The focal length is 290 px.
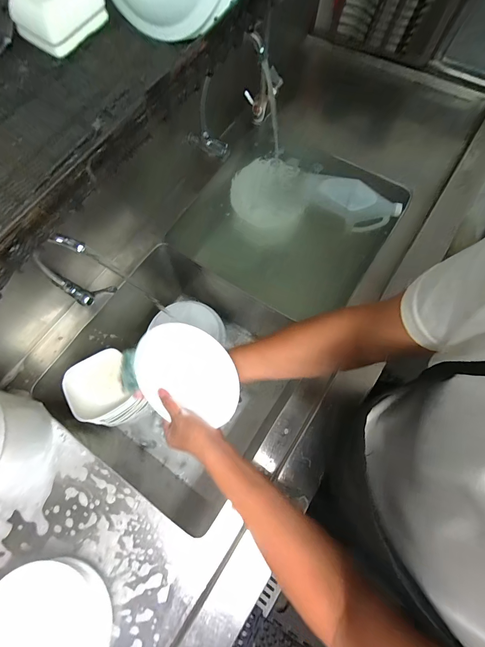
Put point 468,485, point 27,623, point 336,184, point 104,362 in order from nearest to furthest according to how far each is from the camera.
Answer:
1. point 468,485
2. point 27,623
3. point 104,362
4. point 336,184

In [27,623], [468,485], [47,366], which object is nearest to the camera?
[468,485]

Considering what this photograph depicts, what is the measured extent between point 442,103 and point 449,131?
0.135 meters

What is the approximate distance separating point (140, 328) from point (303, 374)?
740 millimetres

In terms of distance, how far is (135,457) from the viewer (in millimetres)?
807

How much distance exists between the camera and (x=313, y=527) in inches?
14.07

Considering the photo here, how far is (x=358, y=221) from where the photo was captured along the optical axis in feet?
2.598

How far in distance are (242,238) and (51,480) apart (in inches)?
29.38

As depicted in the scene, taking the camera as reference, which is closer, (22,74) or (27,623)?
(22,74)

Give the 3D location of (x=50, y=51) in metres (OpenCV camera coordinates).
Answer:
(-0.197, -0.274, 0.284)

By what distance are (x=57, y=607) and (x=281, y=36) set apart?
1202mm

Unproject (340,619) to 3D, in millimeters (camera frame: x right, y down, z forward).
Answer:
(97, 300, 287)

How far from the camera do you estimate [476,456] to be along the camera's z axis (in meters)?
0.216

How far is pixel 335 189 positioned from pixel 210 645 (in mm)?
987

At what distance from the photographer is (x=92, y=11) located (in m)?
0.290

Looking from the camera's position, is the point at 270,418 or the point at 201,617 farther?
the point at 270,418

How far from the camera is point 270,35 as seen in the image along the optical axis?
0.678m

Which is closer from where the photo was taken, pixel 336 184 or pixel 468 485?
pixel 468 485

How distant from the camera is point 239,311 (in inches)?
37.17

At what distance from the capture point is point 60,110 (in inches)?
10.69

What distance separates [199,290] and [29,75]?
67.6 cm

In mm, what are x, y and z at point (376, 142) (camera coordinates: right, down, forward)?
(488, -674, 1139)

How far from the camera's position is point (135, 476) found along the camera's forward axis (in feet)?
2.578
